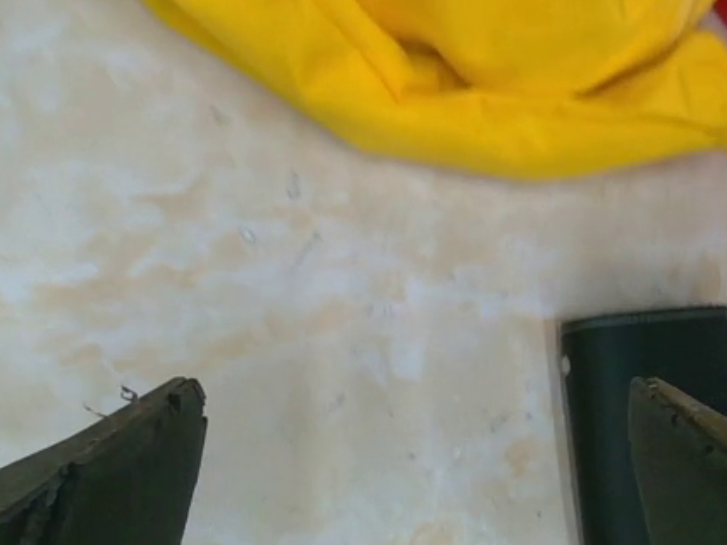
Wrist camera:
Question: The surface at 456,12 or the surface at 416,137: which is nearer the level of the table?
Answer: The surface at 416,137

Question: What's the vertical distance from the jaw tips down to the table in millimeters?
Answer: Roughly 121 millimetres

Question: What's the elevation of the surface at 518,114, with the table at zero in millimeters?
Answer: Roughly 37 millimetres

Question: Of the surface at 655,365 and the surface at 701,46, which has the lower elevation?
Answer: The surface at 655,365

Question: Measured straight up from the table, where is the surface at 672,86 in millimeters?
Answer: Roughly 52 millimetres

